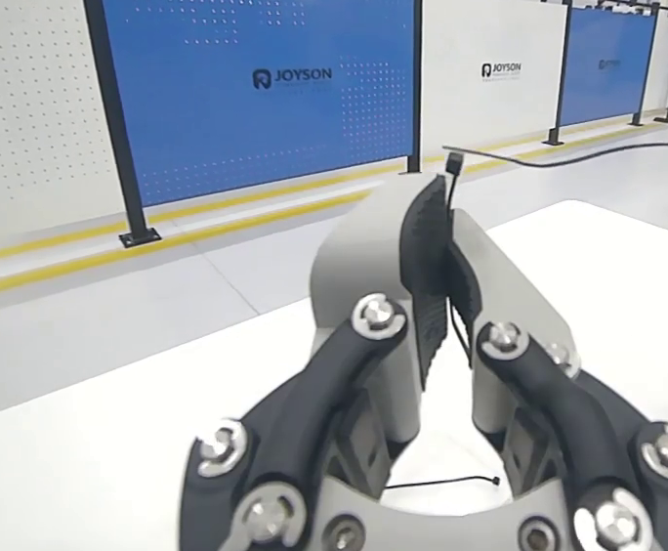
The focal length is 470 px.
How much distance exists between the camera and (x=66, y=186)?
205.4cm

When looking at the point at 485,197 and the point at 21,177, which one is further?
the point at 485,197

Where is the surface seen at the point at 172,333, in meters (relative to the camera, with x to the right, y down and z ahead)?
(-0.480, 0.170, 1.568)

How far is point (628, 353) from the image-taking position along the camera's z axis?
41.0 cm

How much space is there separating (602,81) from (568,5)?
2.536 feet

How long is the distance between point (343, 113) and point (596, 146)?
2.026 metres

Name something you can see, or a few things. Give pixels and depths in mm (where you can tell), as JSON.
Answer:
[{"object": "loose tie", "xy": [441, 482]}, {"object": "strap", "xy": [586, 156], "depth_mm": 2872}]

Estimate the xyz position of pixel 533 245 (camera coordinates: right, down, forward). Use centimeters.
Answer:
(27.1, -3.8, 60.6)

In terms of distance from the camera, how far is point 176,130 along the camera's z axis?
2.063 meters

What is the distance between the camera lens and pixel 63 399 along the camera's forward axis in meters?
0.441

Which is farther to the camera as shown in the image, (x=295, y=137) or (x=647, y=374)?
(x=295, y=137)

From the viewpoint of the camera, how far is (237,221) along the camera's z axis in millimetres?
2259

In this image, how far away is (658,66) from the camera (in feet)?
11.017

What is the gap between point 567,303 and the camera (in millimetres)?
486

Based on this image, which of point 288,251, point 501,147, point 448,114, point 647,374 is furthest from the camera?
point 501,147

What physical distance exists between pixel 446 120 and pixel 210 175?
1412 millimetres

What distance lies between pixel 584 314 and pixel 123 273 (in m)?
1.808

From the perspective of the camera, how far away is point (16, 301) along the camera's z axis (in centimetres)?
182.2
